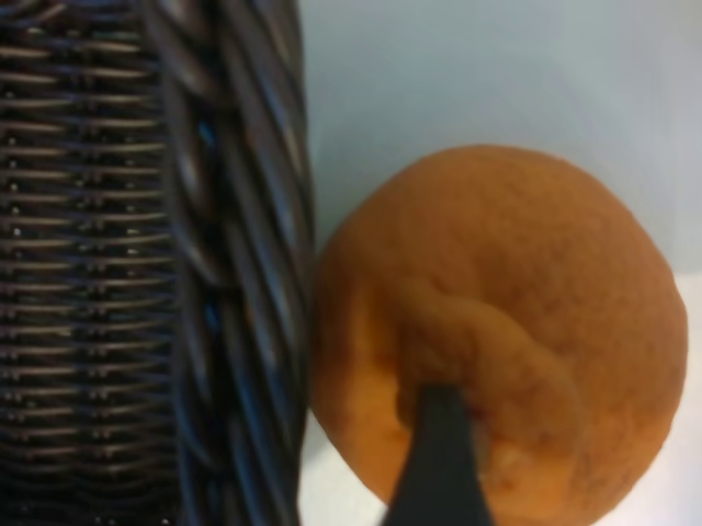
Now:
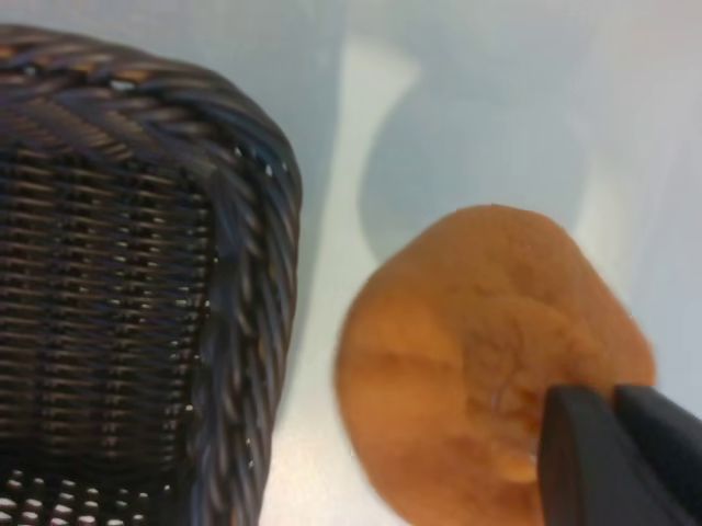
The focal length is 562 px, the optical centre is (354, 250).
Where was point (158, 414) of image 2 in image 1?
[167, 409]
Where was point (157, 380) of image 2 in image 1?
[159, 360]
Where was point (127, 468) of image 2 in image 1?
[136, 487]
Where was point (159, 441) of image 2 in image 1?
[175, 446]
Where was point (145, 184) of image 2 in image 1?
[94, 58]
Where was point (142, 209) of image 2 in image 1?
[95, 100]
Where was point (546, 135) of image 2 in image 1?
out of view
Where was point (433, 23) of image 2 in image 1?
out of view
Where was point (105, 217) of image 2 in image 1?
[46, 119]
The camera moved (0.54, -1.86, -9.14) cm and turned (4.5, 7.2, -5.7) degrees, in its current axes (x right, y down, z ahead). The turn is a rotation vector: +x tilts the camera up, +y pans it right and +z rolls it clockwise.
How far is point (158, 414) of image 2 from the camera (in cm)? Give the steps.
In image 1: (167, 409)
Lens distortion: small
Corrected for the turn = (167, 409) rotated by (-4.5, -7.2, 5.7) degrees = (60, 443)
Parallax in x = 60 - 158 = -98 px
Pixels from centre = 60 - 354 = -294 px
Depth = (focal length × move right - pixels from centre × move ahead) / parallax = (562 × 0.54 - (-294) × (-9.14)) / (-98) = (303.48 - 2687.16) / (-98) = -2383.68 / (-98) = 24.3 cm
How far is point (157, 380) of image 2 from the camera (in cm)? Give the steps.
In image 1: (159, 360)
Lens distortion: small
Corrected for the turn = (159, 360) rotated by (-4.5, -7.2, 5.7) degrees = (58, 389)
Parallax in x = 58 - 157 = -99 px
Pixels from centre = 58 - 354 = -296 px
Depth = (focal length × move right - pixels from centre × move ahead) / parallax = (562 × 0.54 - (-296) × (-9.14)) / (-99) = (303.48 - 2705.44) / (-99) = -2401.96 / (-99) = 24.3 cm
